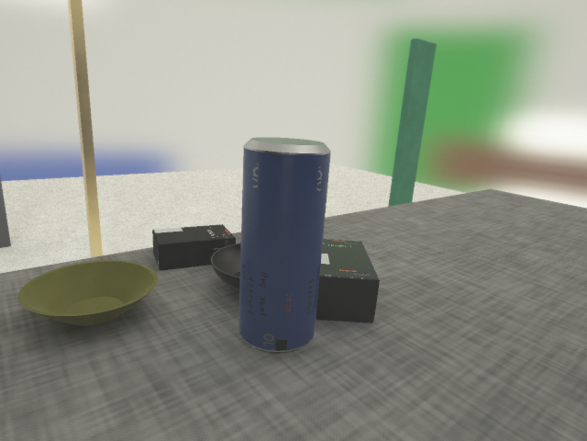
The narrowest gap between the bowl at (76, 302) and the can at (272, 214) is 6.5 cm.
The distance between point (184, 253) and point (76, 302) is 10.0 cm.
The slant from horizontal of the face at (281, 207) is 90°.
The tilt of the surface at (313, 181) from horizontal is 90°.
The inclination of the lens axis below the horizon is 16°.
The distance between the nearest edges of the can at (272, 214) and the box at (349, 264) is 0.7 cm.
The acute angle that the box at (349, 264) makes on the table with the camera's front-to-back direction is 0°.
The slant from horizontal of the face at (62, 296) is 40°.
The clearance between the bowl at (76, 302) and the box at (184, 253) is 3.5 cm.
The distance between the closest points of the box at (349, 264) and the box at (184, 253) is 7.7 cm.
